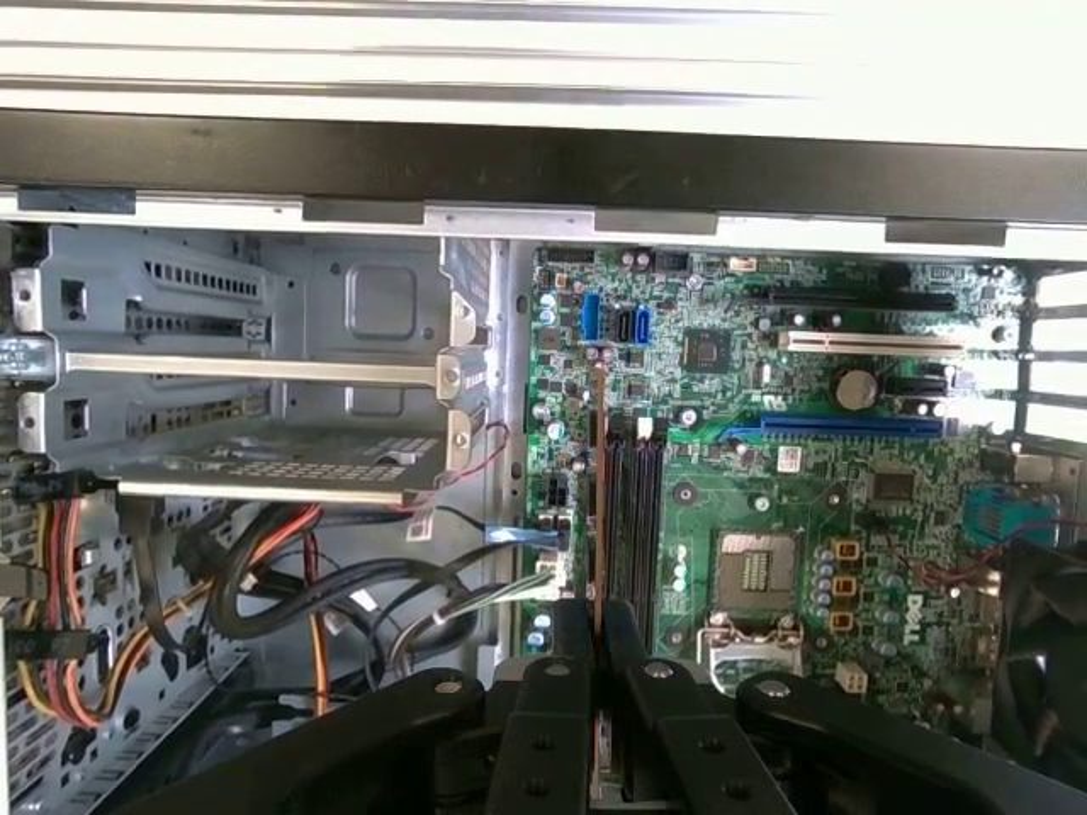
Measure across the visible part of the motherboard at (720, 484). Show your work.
True size ≈ 23.7 cm
Edges: (528, 474), (1045, 501)
Size in pixels = √((1045 − 528)² + (501 − 474)²) = 518 px
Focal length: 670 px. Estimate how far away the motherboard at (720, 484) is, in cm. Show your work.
Distance from the camera = focal length × true size / size in pixels = 670 × 23.7 / 518 = 30.7 cm
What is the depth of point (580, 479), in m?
0.334
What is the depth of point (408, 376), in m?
0.192
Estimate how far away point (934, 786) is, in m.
0.080
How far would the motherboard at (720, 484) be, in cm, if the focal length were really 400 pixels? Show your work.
Distance from the camera = focal length × true size / size in pixels = 400 × 23.7 / 518 = 18.3 cm
